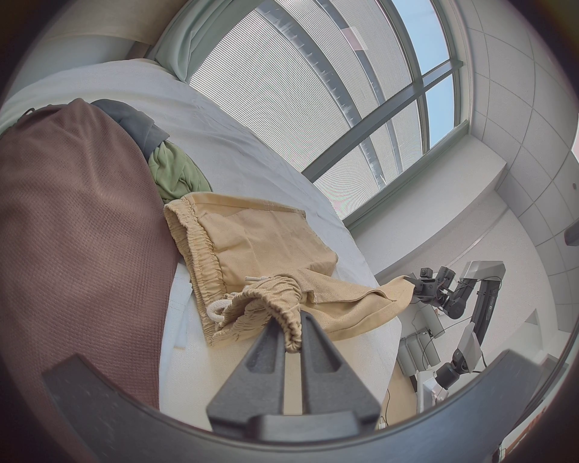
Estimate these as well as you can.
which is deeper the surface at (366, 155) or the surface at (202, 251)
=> the surface at (366, 155)
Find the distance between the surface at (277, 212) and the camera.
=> 0.42 m
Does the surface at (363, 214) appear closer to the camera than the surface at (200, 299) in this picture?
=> no
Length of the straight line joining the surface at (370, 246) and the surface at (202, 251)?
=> 2.19 m
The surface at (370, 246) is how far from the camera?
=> 1.98 m
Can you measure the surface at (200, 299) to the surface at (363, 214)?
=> 2.23 m
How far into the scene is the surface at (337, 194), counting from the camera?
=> 1.78 m
